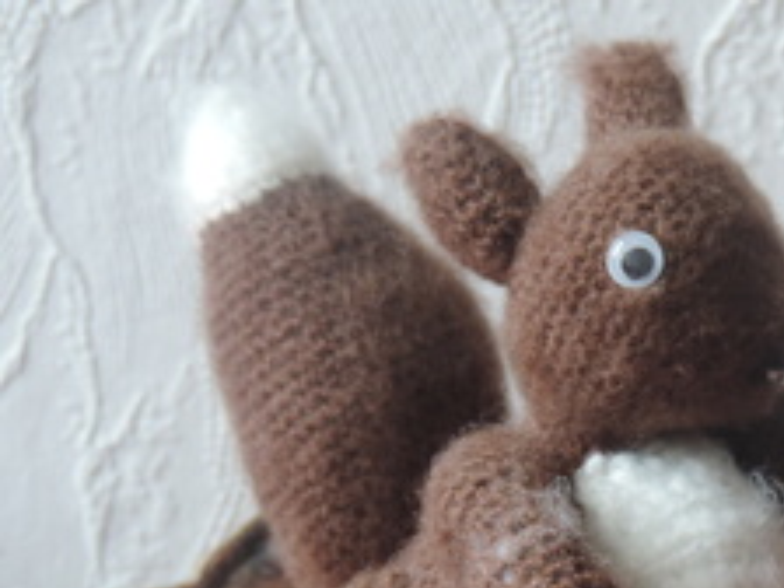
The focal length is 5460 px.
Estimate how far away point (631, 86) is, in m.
1.058
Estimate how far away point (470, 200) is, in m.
1.038
